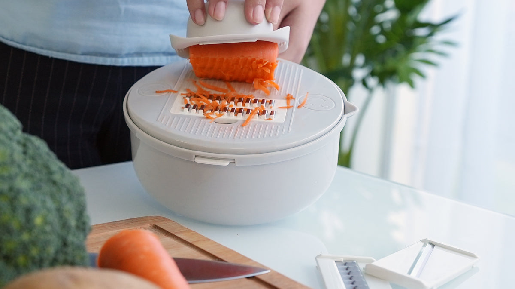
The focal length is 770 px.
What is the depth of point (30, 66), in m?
0.962
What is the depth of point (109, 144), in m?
1.060
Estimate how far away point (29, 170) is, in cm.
58.5
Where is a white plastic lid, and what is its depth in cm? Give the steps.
Pixel: (231, 128)
Edge pixels: (128, 111), (354, 111)
Size in the image = 354 - 128 = 226 px
Actual size ~ 23.4 cm
Depth = focal length * actual size / size in the image = 770 * 23.4 / 226 = 79.7 cm
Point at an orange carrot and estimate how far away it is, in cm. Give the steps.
Pixel: (235, 60)
Edge pixels: (190, 61), (276, 60)
Size in the image = sqrt((276 - 190)**2 + (61 - 60)**2) = 86 px
Actual size ~ 9.6 cm
Depth = focal length * actual size / size in the image = 770 * 9.6 / 86 = 86.0 cm
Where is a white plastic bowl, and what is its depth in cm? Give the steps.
Pixel: (237, 150)
Edge pixels: (134, 149), (337, 149)
Size in the image = 337 - 134 = 203 px
Actual size ~ 20.7 cm
Depth = focal length * actual size / size in the image = 770 * 20.7 / 203 = 78.5 cm
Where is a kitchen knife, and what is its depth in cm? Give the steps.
Pixel: (208, 270)
Edge pixels: (90, 260), (268, 271)
Size in the image = sqrt((268 - 90)**2 + (271 - 260)**2) = 178 px
Actual size ~ 15.9 cm
Depth = focal length * actual size / size in the image = 770 * 15.9 / 178 = 68.8 cm
